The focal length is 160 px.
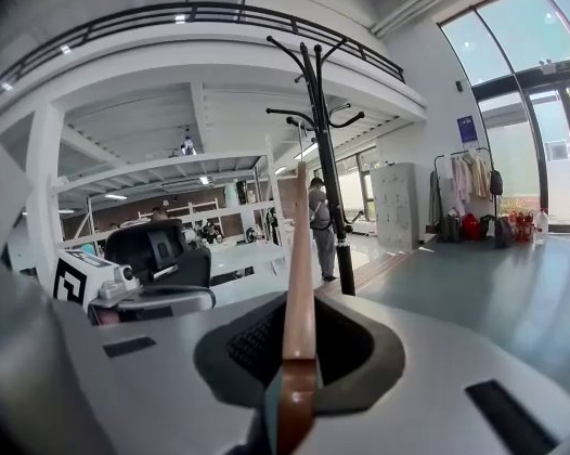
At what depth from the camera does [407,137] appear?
8.675 feet

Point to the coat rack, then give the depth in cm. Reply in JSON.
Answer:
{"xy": [322, 133], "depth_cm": 46.1}

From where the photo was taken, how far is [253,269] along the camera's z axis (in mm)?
2221

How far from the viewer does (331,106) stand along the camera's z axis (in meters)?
2.19

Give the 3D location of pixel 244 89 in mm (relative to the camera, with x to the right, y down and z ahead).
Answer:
(-575, -1782, 1699)

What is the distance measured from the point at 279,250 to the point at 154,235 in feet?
3.40

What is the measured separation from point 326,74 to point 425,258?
285.3 centimetres

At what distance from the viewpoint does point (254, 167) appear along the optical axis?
5.856ft

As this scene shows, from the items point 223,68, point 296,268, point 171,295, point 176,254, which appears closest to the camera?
point 296,268

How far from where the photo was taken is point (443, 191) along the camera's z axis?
2.19 metres

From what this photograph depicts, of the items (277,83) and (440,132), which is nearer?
(277,83)

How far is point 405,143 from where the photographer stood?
8.991 feet

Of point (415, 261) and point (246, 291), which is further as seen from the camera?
point (415, 261)

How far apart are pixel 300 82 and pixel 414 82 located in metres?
2.92

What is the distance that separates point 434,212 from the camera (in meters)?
2.42

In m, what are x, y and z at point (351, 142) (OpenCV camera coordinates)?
(1.921, -2.480, 4.137)

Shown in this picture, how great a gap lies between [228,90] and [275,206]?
1.75 meters

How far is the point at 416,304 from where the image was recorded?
3.922ft
